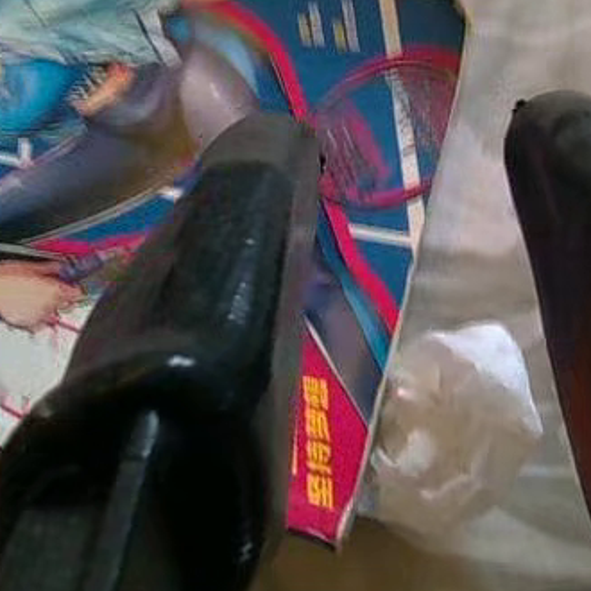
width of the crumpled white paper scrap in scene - 3.6 centimeters.
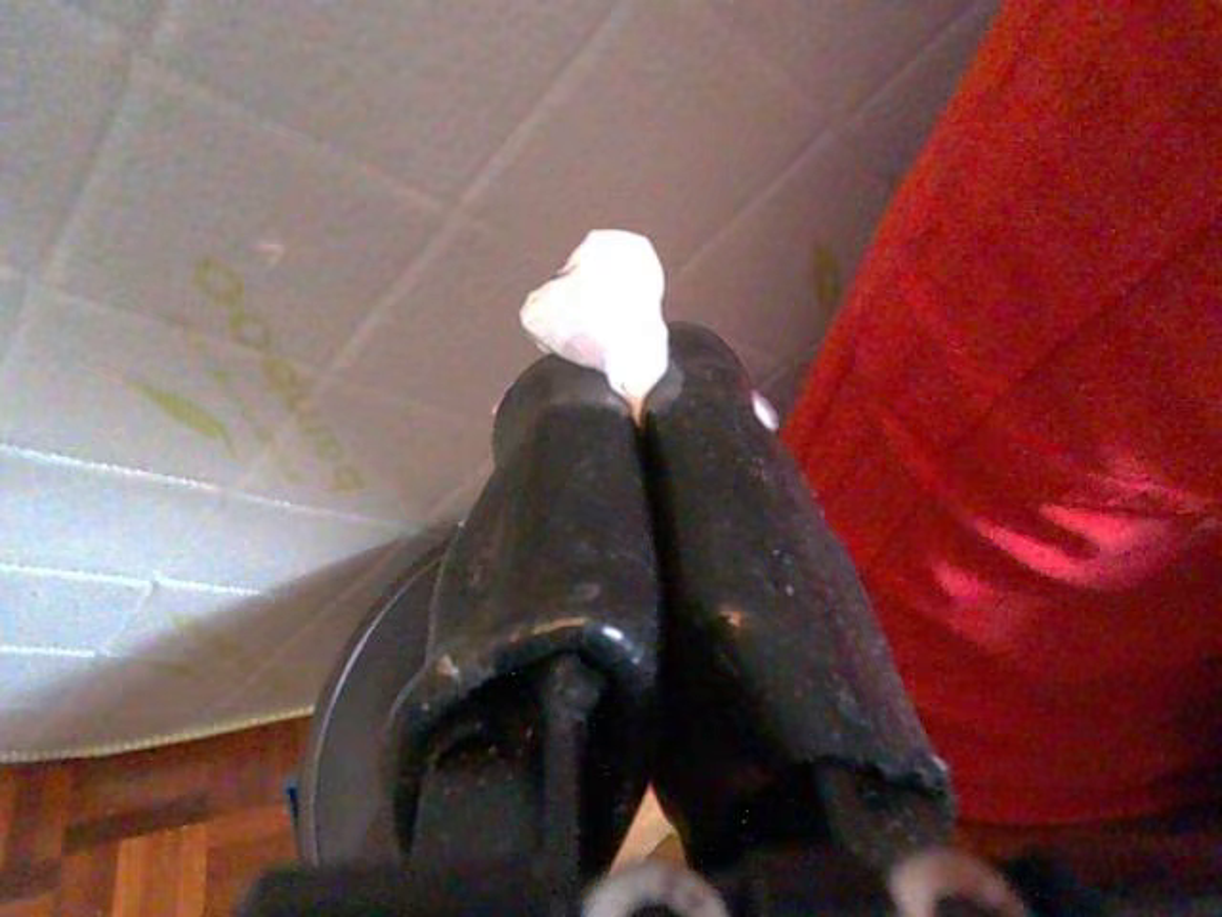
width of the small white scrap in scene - 1.4 centimeters.
